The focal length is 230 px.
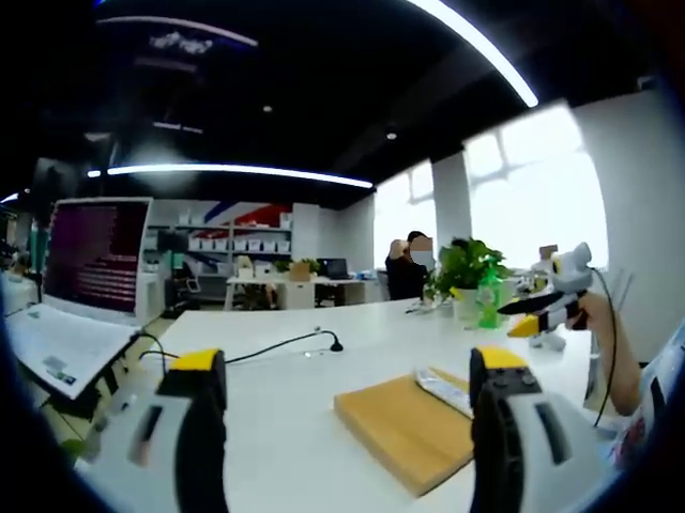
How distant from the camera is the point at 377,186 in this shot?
4573 mm

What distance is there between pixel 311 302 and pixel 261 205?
3261 mm

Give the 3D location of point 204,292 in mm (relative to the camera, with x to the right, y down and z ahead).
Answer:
(-3211, 870, 4211)

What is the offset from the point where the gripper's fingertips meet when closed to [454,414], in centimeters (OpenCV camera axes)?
(14.9, 17.1, 9.8)

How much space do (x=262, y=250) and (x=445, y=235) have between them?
3.838 meters

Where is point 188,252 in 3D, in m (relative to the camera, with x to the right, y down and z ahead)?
(-3.624, -0.017, 4.145)

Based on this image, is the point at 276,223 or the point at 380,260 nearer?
the point at 380,260

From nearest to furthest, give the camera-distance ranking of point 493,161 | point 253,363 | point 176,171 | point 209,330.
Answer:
point 253,363, point 209,330, point 493,161, point 176,171

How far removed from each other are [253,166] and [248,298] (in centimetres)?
237.2

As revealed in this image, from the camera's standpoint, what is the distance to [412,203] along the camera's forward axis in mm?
3636

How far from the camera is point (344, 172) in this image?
13.952ft

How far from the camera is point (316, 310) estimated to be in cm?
111.7

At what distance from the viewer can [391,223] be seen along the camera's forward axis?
13.667 ft

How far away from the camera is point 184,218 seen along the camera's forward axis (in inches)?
160.67

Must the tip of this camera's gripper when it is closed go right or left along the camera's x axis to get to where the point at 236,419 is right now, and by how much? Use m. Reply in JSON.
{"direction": "left", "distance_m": 0.166}

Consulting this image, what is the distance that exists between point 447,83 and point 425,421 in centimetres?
277.4

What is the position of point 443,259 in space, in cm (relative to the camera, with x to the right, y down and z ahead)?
(45.4, 2.7, 99.8)

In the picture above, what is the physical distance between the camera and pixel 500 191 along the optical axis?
214.7 centimetres

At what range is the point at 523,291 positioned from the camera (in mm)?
908

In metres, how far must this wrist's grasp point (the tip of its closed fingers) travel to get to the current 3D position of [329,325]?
0.751

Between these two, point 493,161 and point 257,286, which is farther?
point 257,286

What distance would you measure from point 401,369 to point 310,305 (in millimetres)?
2612

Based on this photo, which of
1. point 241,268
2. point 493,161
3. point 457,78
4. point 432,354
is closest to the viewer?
point 432,354

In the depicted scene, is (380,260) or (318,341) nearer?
(318,341)

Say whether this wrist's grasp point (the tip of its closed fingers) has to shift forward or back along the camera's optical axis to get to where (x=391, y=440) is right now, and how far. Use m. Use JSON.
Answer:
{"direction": "forward", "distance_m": 0.065}

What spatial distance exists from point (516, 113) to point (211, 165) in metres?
4.480

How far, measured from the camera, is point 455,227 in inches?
109.36
